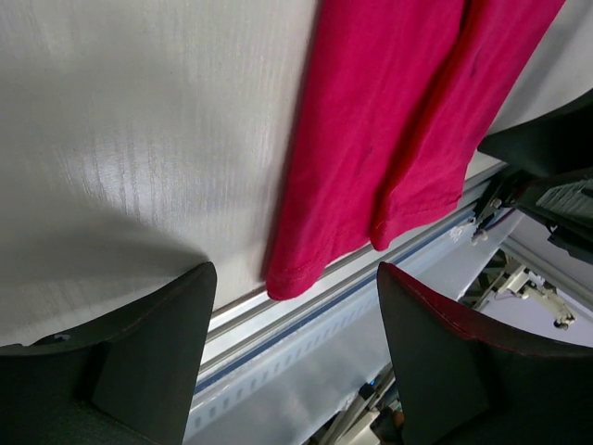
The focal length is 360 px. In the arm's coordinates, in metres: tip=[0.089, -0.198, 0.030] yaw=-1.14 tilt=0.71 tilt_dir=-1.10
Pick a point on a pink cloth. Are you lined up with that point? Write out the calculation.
Pink cloth: pixel (410, 79)
Going straight down, the gripper lands at: (253, 236)
Error right in the image ≈ 0.082 m
Error up in the image ≈ 0.049 m
Image right, in the arm's axes = (cos(yaw), sin(yaw)) = (cos(-1.14), sin(-1.14)) = (0.418, -0.909)
Image up, in the arm's axes = (-sin(yaw), cos(yaw)) = (0.909, 0.418)
Move = error right × image right + error up × image up = 0.082 × (0.418, -0.909) + 0.049 × (0.909, 0.418) = (0.079, -0.054) m
Target = tip + move = (0.089, -0.198) + (0.079, -0.054) = (0.168, -0.252) m
Distance to move = √(0.079² + (-0.054)²) = 0.096 m
Lined up (within 0.02 m)? 0.096 ≥ 0.02, so no
